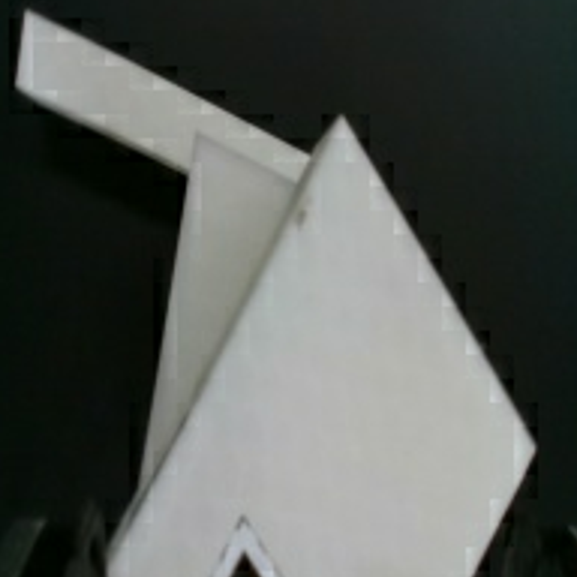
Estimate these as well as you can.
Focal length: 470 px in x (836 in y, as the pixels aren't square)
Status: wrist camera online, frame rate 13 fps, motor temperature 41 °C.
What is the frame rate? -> 13 fps
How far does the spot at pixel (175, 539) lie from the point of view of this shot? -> 0.092 meters
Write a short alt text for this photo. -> Flat, angular pale pieces overlap against a very dark background.
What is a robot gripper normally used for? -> A robot gripper is normally used for grasping and holding objects.
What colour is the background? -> The background is almost black.
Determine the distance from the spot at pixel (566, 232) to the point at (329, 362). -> 0.240 meters
